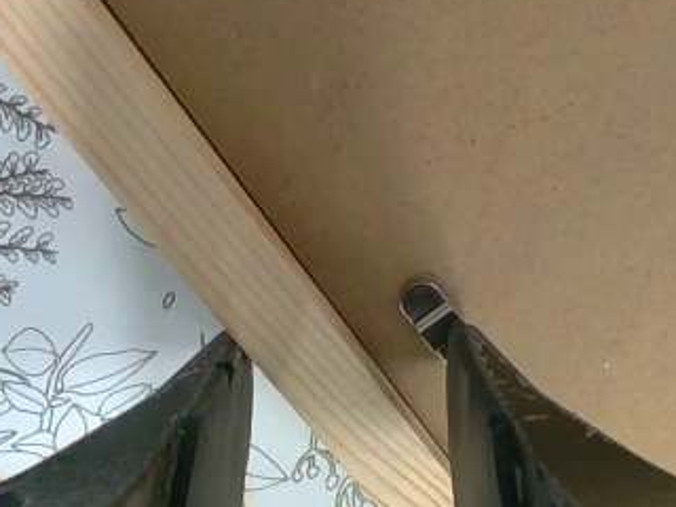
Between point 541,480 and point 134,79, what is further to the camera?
point 134,79

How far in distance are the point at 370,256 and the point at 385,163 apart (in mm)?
18

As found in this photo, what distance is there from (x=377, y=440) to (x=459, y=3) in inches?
3.22

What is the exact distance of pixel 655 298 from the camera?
160 mm

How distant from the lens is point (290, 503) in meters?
0.175

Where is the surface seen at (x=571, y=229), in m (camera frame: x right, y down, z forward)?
(0.043, -0.005, 0.151)

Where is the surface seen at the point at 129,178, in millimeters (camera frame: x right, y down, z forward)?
(-32, -12, 130)

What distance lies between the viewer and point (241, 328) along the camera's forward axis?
14.4 centimetres

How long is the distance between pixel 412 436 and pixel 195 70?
8.0 centimetres

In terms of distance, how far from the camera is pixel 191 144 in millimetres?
130

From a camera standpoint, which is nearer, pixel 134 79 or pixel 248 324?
pixel 134 79

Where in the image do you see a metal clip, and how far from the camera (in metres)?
(425, 305), 0.153 metres

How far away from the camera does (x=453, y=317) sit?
0.154 metres

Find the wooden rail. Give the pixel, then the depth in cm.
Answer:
[157, 136], 12.8 cm

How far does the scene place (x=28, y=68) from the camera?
121 mm

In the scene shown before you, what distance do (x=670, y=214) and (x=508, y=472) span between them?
0.272ft

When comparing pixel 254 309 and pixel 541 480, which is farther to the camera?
pixel 254 309

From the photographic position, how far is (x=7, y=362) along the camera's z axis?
149 mm

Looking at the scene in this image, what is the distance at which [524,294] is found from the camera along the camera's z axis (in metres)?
0.156
